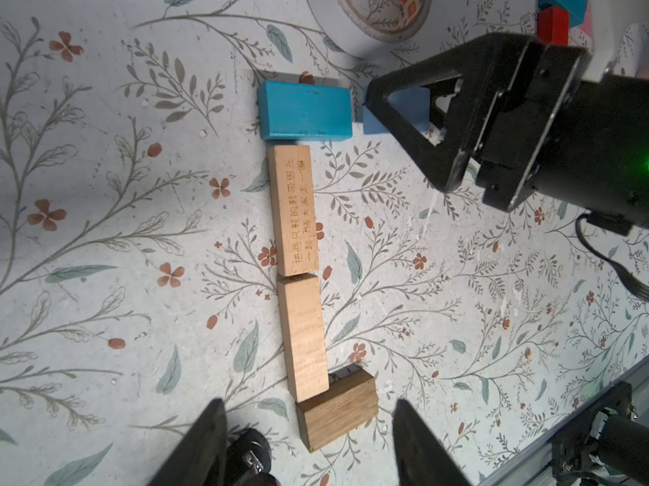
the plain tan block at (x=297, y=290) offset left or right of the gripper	left: 0.006 m
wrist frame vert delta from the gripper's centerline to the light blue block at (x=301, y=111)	up: 0.067 m
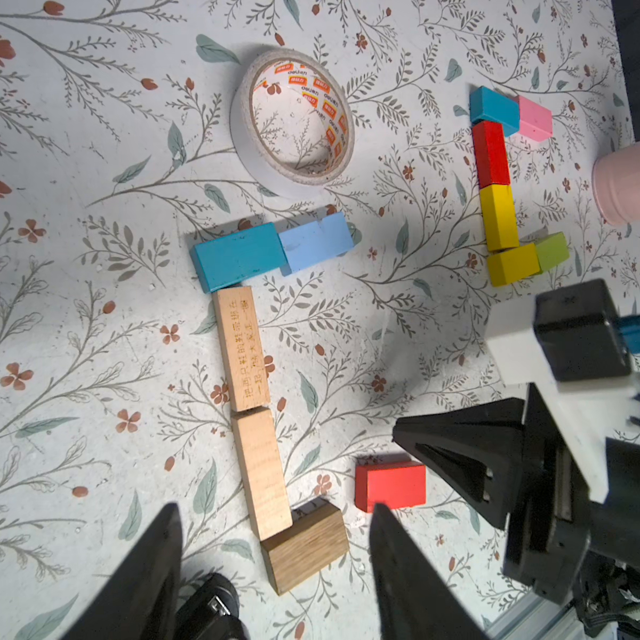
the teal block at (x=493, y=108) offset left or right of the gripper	right: 0.222 m
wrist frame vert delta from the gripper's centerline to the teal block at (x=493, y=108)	up: 0.103 m
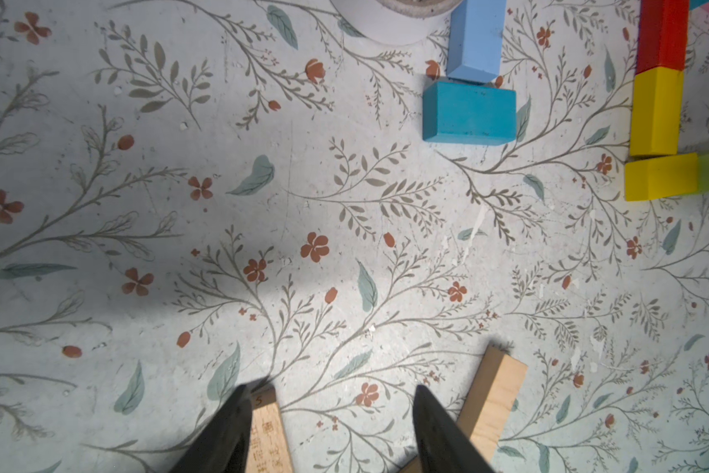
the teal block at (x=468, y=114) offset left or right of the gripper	right: 0.083 m
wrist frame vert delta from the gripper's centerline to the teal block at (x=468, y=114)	up: 0.077 m
